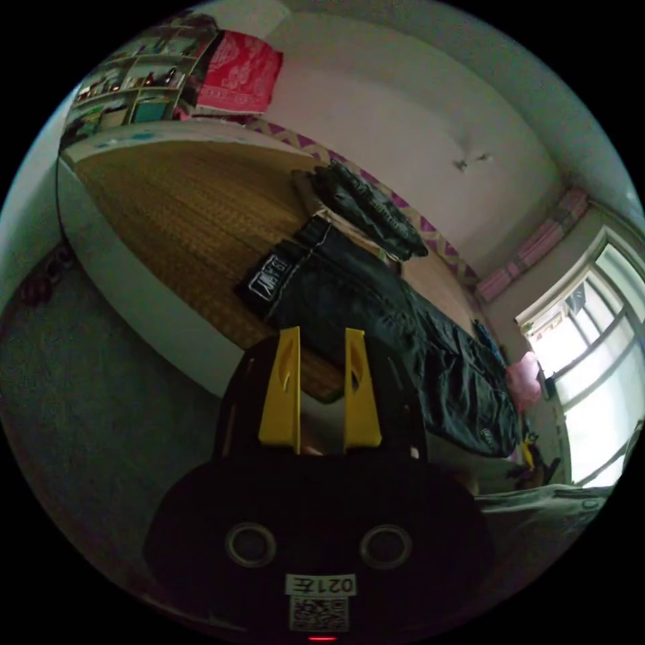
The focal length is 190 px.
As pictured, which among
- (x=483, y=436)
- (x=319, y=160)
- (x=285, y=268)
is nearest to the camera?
(x=285, y=268)

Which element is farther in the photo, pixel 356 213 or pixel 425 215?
pixel 425 215

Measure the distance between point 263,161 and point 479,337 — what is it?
1.682 m

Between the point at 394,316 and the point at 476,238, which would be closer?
the point at 394,316

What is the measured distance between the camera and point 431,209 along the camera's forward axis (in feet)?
6.445

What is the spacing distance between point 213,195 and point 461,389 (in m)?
0.819

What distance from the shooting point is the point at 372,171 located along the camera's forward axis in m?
1.871

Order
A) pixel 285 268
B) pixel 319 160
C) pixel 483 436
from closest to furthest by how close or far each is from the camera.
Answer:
pixel 285 268 < pixel 483 436 < pixel 319 160

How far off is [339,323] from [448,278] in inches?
67.93

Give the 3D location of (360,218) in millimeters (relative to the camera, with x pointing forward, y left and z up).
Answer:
(563, -122, 337)

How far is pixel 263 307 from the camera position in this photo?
0.795 feet

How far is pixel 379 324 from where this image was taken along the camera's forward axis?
1.256ft

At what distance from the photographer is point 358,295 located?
0.383 m

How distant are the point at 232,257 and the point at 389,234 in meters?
0.556

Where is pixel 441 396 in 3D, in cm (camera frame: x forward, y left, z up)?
(38.6, -28.5, -17.6)

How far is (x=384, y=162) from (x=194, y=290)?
258.7 cm

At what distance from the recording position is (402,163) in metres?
1.700

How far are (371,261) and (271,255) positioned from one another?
34.6cm

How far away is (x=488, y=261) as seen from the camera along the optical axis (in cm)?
206.8

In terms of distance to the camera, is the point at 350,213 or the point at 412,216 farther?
the point at 412,216

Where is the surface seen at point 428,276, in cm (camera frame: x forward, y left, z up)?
(104.1, -64.1, 28.1)

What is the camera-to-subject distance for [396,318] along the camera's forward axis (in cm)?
44.1

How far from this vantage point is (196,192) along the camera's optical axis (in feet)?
1.083
